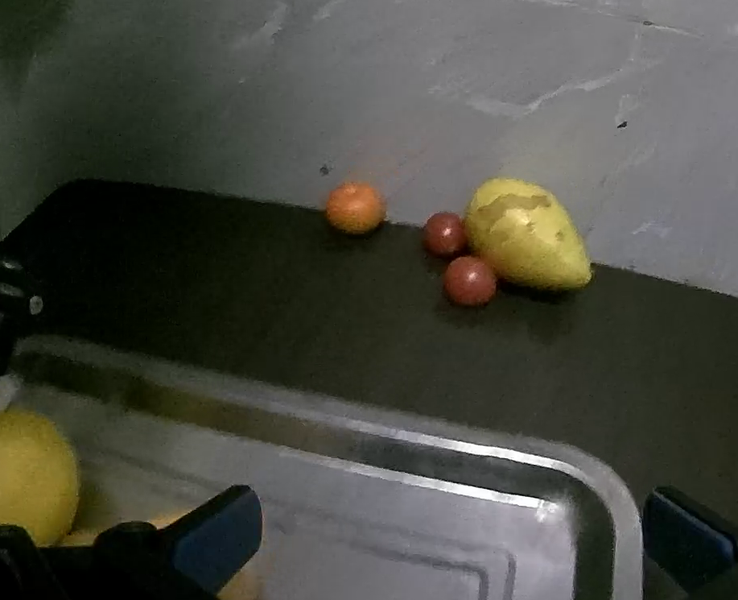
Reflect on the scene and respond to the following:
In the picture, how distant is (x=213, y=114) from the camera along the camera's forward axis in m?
0.336

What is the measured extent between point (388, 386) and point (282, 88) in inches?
6.90

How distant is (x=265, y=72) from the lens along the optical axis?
308mm

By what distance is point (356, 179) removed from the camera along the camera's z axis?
335 mm

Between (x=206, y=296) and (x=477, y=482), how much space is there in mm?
166

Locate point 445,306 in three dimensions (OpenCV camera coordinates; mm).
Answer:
(37, 3, 288)

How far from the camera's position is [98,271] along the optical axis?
314mm

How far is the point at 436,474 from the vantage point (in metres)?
0.214

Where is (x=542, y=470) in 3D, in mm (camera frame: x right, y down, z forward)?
(63, 62, 203)

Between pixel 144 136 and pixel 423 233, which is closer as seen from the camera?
pixel 423 233

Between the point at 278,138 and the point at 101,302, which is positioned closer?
the point at 101,302

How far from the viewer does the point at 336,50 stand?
289mm

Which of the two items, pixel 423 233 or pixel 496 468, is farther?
pixel 423 233

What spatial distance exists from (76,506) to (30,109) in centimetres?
32.1

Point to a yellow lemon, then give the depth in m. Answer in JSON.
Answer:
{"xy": [9, 484], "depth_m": 0.160}

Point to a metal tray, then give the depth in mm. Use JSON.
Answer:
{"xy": [596, 482], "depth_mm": 194}

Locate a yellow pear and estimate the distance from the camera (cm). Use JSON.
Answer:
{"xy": [523, 243], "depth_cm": 26.7}

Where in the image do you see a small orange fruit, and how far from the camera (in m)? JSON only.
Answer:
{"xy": [354, 208], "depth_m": 0.318}

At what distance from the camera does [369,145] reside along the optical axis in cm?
31.9

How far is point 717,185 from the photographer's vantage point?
0.263 m

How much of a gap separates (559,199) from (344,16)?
14.9cm
